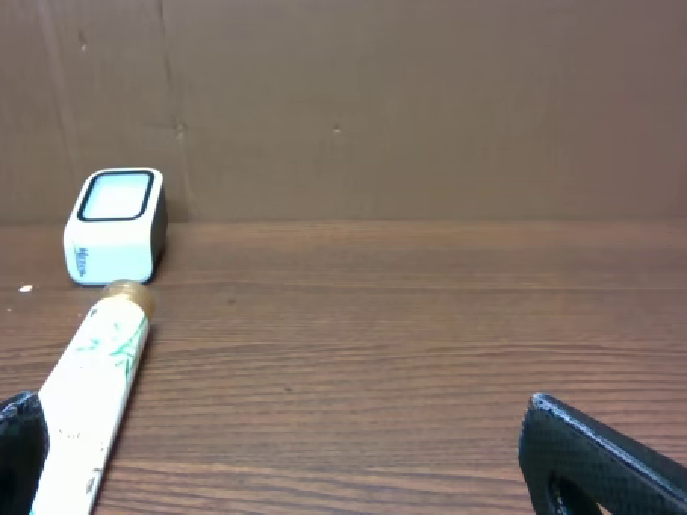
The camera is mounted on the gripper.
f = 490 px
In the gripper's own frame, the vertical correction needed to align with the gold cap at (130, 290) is 6 in down.
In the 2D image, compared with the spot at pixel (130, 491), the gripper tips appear higher.
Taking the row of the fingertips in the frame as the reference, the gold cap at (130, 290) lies above it.
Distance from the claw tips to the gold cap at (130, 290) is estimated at 14 in.
